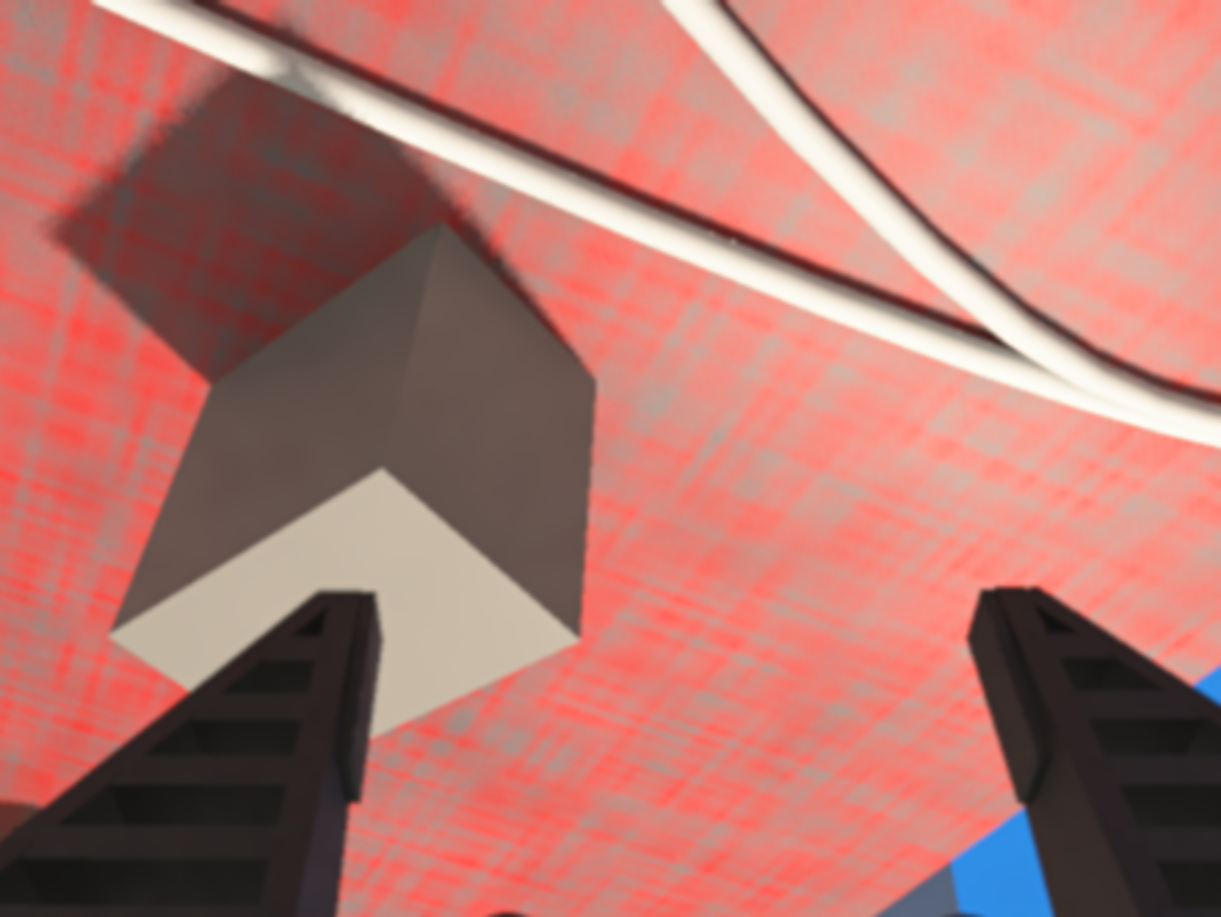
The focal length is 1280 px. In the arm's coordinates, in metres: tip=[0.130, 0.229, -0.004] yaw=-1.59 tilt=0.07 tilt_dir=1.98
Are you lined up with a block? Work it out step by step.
Block: at (382, 487)
Where the gripper would land: (672, 201)
Offset right in the picture ≈ -0.040 m
Offset up in the picture ≈ -0.008 m
Picture right, in the arm's axes = (cos(yaw), sin(yaw)) = (cos(-1.59), sin(-1.59)) = (-0.019, -1.000)
Picture up, in the arm's axes = (-sin(yaw), cos(yaw)) = (1.000, -0.019)
Move = offset right × picture right + offset up × picture up = -0.040 × (-0.019, -1.000) + (-0.008) × (1.000, -0.019) = (-0.007, 0.040) m
Target = tip + move = (0.130, 0.229) + (-0.007, 0.040) = (0.123, 0.269) m
Distance to move = √((-0.007)² + 0.040²) = 0.041 m
Lined up (within 0.02 m)? 0.041 ≥ 0.02, so no
